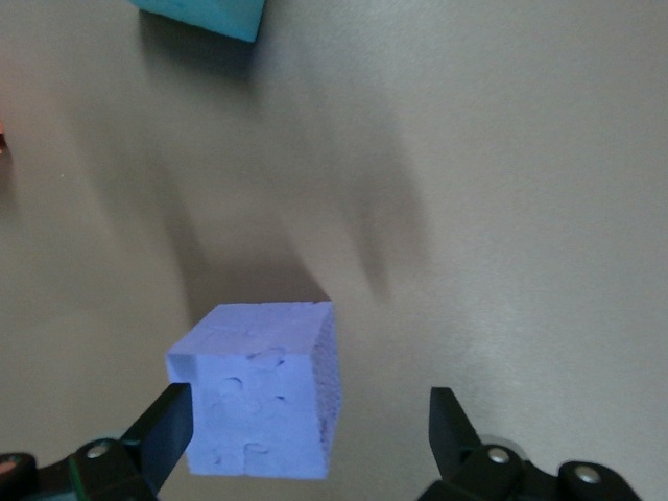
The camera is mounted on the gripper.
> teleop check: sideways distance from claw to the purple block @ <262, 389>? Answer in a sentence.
To line the gripper up with the purple block @ <262, 389>, it needs to move 20 millimetres to the left.
